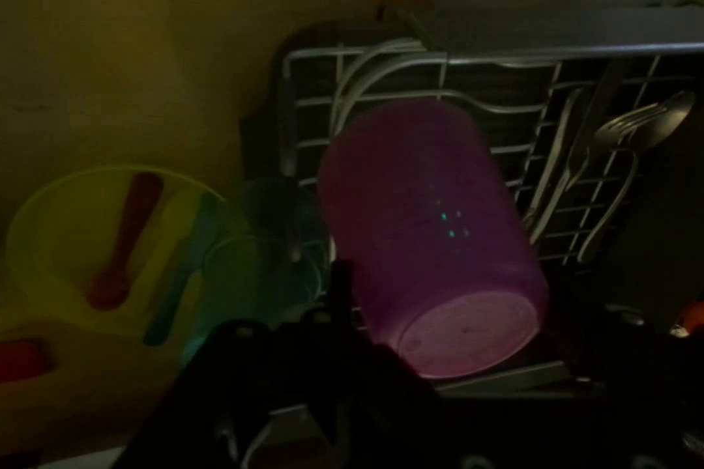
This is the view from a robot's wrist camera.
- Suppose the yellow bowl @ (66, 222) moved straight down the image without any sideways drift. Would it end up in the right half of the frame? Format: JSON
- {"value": "no"}
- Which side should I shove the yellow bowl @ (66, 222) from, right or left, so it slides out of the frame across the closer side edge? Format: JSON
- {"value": "right"}
